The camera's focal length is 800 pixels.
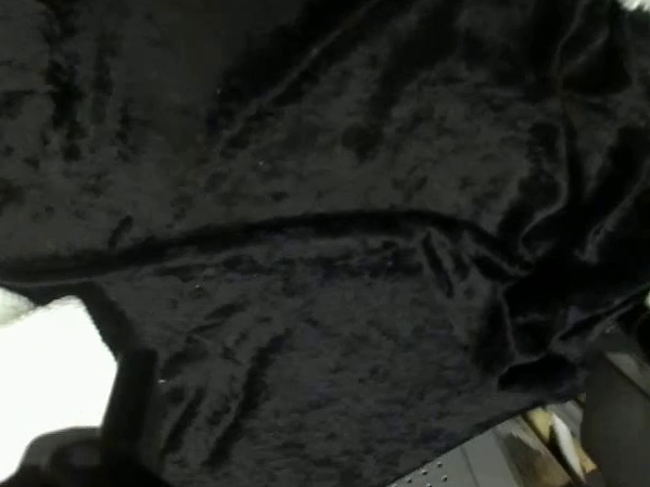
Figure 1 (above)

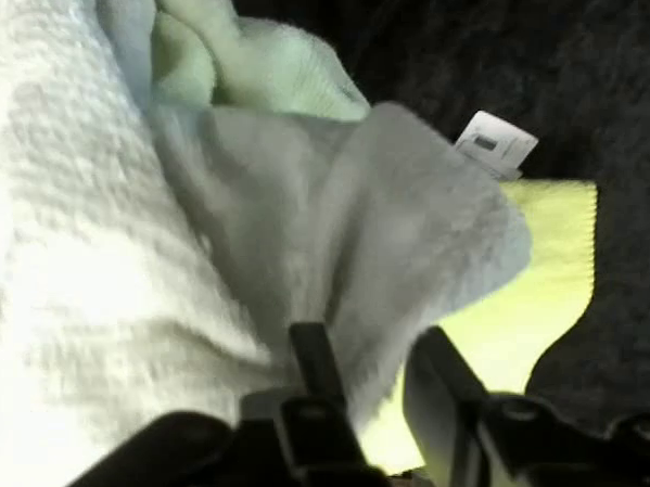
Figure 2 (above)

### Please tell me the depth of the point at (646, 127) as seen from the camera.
roughly 36.6 centimeters

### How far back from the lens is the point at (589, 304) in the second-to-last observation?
roughly 36.4 centimeters

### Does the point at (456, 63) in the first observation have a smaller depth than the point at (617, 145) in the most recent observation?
yes

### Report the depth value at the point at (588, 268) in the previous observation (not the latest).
roughly 36.3 centimeters

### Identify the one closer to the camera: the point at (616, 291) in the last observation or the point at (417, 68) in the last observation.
the point at (417, 68) in the last observation

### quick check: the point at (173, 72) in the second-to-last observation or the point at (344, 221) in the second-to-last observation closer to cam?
the point at (173, 72) in the second-to-last observation

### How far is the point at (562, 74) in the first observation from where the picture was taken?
roughly 31.9 centimeters

